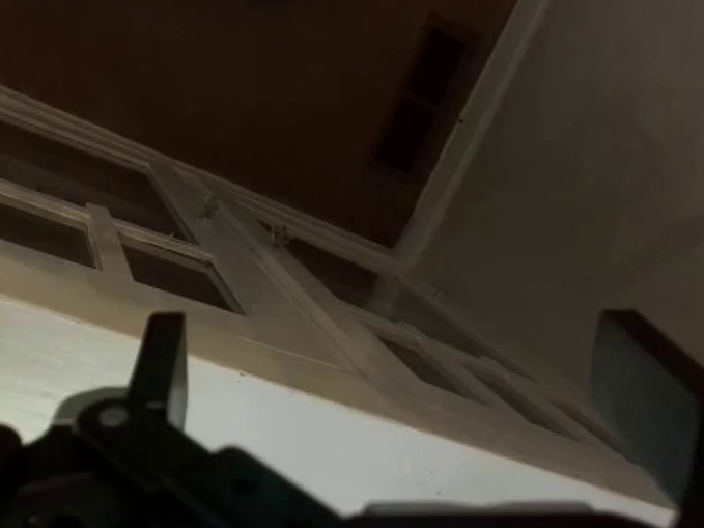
The point at <443, 411> has a depth from the camera of 55 cm.
The point at <572, 217> and the point at <254, 391> are 99 cm apart.
The depth of the point at <174, 38> is 140 cm.
The camera depth at the point at <572, 217> is 133 cm.
The 3D distance between the point at <174, 38> and the point at <443, 411> comes to 108 cm.
The distance between the lens and the point at <254, 391> is 44 cm.
The distance between the lens and the point at <683, 115> is 120 cm.
